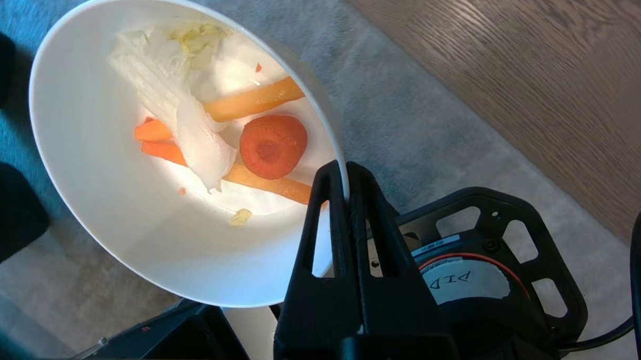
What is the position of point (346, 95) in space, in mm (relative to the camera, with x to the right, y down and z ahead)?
(58, -189, 760)

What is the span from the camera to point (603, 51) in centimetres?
63.0

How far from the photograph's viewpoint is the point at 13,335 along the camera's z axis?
125.8cm

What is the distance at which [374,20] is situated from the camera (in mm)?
693

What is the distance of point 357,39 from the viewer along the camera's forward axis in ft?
2.328

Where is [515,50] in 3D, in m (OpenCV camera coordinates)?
(0.380, -0.252, 0.658)

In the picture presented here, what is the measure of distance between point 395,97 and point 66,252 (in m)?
1.117

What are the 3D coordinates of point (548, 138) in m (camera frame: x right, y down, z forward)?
(0.467, -0.085, 0.692)

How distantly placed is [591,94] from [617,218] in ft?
0.904

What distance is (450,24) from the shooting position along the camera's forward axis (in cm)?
66.7

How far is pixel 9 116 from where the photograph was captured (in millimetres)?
948

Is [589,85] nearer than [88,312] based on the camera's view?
Yes

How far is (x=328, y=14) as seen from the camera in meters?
0.706

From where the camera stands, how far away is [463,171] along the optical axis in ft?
2.443

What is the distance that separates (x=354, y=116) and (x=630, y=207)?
1.994 ft

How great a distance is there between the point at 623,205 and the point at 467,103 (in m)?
0.391

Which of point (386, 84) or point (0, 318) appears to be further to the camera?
point (0, 318)

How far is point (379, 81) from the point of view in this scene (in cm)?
74.1

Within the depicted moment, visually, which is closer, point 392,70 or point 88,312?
point 392,70

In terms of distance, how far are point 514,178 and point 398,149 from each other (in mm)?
253

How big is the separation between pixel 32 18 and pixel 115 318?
3.033 ft
